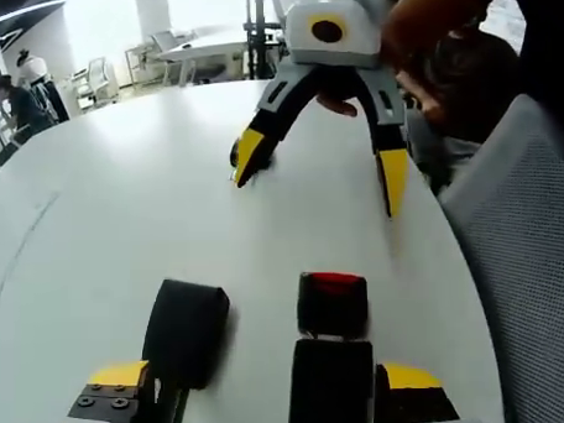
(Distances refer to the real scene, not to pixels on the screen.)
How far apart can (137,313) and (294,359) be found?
5.37 inches

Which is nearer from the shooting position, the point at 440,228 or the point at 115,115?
the point at 440,228

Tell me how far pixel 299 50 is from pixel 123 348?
0.29 meters

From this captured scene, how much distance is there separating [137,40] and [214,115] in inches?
152.66

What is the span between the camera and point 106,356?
5.96 inches

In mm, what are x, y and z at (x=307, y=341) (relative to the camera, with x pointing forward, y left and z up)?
(143, -17, -78)

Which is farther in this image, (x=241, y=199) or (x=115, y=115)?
(x=115, y=115)

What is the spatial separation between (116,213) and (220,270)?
166 mm

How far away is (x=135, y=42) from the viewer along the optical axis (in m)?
2.83

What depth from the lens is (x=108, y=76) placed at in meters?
2.69

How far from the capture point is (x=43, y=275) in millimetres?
204

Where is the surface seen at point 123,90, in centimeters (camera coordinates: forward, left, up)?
(307.6, 229.7, 187.8)

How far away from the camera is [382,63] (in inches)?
7.55

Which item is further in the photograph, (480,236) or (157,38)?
(157,38)

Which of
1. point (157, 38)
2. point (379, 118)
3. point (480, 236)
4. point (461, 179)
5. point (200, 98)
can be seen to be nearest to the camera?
point (379, 118)

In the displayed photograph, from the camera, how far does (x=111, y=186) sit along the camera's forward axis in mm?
314

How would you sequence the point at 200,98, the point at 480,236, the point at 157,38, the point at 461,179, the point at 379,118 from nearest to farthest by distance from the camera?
the point at 379,118 → the point at 480,236 → the point at 461,179 → the point at 200,98 → the point at 157,38

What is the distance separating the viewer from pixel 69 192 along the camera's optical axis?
315 millimetres

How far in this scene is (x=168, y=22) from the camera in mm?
2765

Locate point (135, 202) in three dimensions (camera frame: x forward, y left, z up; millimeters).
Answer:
(284, 178, 15)

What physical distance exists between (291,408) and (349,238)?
0.16m

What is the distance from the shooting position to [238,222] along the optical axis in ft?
0.84

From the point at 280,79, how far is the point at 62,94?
370.4 cm
